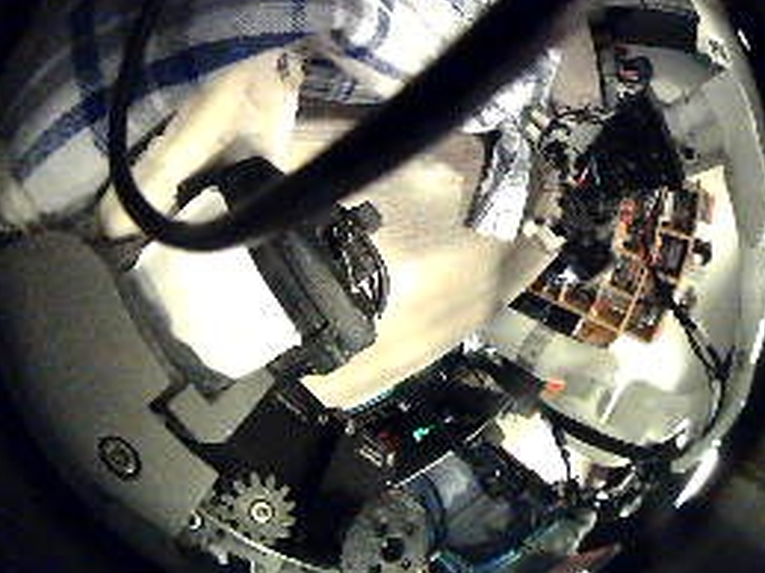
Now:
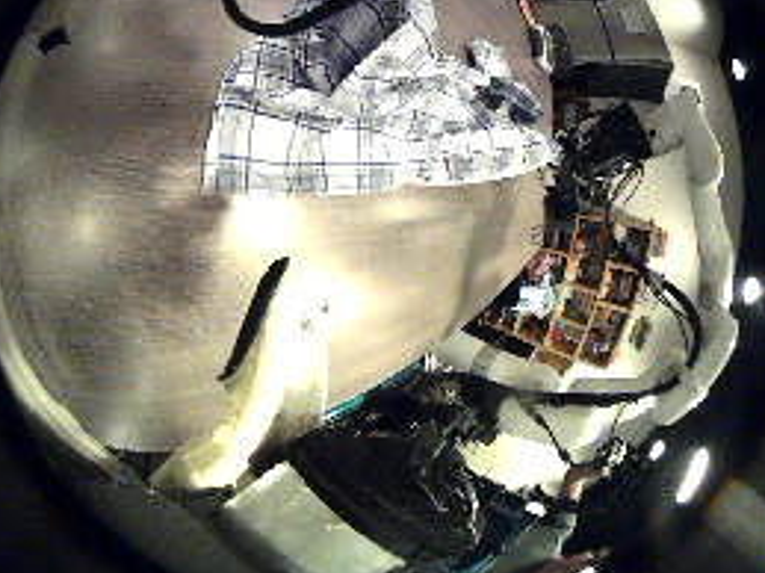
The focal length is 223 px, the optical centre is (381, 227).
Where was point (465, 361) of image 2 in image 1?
[512, 342]
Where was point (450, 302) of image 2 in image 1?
[498, 274]
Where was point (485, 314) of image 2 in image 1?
[530, 282]
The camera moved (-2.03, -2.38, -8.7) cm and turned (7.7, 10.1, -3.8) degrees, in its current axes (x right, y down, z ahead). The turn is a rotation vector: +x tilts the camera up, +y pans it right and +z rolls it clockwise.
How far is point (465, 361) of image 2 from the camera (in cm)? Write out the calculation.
Match in image 1: (512, 342)
Lens distortion: too large to triangulate
Estimated depth ≈ 44.5 cm
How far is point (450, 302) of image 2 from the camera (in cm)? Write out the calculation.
Match in image 1: (498, 274)
Lens distortion: too large to triangulate
Estimated depth ≈ 38.2 cm
